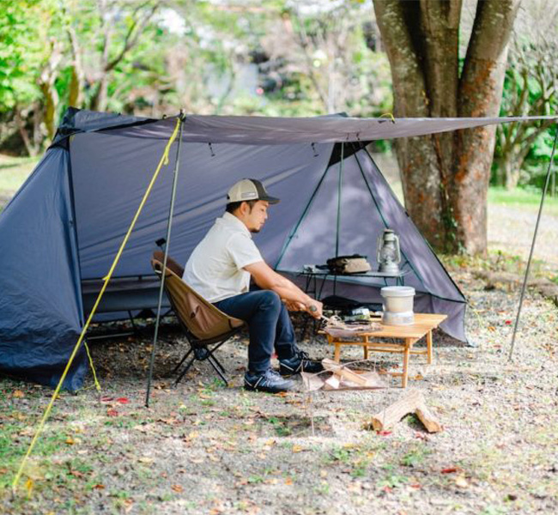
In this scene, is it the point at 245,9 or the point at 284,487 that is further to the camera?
the point at 245,9

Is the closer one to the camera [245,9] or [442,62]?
[442,62]

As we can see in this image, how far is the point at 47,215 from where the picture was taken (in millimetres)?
4879

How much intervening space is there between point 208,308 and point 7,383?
1254 mm

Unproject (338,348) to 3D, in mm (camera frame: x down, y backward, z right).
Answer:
(548, -5105, 358)

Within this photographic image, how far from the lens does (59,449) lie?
372 cm

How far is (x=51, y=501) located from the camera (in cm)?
318

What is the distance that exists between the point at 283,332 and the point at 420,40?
428 cm

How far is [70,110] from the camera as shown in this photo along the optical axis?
4.80 metres

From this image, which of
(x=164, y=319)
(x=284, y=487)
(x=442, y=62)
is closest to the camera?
(x=284, y=487)

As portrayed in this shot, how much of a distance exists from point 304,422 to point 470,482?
3.30 ft

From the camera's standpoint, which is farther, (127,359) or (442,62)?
(442,62)

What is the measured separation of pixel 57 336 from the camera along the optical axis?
4.70m

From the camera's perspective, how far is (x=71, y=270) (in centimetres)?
479

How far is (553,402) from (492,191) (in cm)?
1465

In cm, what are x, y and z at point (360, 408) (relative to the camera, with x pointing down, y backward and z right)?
(78, -441, 43)

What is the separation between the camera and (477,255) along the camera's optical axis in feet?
27.7

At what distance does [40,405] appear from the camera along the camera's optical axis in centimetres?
440

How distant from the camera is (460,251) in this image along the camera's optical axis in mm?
8422

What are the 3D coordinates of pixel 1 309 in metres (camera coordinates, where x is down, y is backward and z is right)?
(0.29, -4.80, -1.57)

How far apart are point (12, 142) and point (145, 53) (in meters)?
4.59

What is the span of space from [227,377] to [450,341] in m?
1.76

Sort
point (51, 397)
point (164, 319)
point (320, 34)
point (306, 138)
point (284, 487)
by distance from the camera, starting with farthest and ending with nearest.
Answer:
point (320, 34)
point (164, 319)
point (306, 138)
point (51, 397)
point (284, 487)
